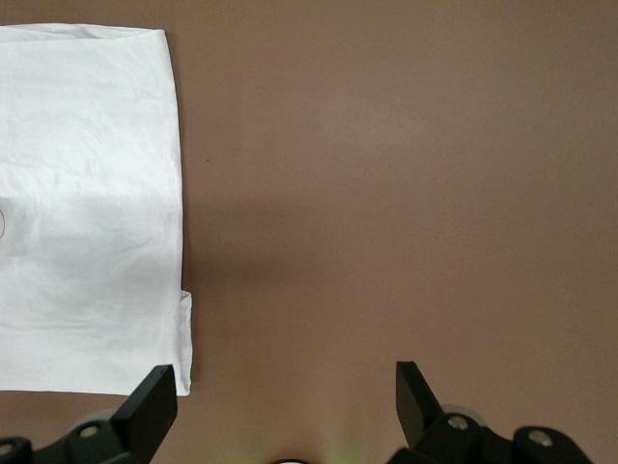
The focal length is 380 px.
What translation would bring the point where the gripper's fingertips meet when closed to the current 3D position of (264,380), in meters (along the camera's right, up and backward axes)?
(-0.073, -0.200, -0.497)

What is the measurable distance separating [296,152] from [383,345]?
35.8 centimetres

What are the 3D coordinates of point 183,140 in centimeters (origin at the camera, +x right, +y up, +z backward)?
(-20.0, 14.6, -58.5)

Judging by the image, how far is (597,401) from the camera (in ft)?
2.167

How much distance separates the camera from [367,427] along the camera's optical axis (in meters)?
0.677

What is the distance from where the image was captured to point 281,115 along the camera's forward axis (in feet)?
1.890

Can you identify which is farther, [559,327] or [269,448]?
[269,448]

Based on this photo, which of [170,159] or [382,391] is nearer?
[170,159]

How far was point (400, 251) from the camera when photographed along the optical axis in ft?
2.015

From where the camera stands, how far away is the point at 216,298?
0.632 metres

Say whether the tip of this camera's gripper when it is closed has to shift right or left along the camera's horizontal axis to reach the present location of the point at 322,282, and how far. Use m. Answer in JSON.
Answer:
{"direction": "right", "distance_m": 0.029}

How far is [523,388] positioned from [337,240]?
0.429 metres

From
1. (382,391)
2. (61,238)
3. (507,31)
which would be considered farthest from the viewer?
(382,391)

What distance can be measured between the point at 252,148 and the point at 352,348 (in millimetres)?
376

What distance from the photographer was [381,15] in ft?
1.799

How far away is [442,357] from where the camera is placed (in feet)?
2.126

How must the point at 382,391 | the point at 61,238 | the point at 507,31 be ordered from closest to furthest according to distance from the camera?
the point at 507,31
the point at 61,238
the point at 382,391

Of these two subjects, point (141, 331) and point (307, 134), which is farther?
point (141, 331)

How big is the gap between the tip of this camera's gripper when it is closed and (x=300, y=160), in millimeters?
459

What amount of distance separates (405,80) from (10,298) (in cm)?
72.7

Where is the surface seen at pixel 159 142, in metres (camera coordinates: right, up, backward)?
(-0.237, 0.142, -0.582)

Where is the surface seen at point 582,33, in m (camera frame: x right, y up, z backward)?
(0.403, 0.297, -0.550)

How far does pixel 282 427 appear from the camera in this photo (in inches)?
26.72

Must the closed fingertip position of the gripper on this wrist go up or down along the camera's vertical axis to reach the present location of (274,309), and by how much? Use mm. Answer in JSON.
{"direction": "down", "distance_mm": 70}

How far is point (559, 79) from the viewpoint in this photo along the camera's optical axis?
1.845 ft

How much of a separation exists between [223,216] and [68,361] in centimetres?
36.8

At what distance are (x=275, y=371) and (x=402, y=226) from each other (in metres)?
0.334
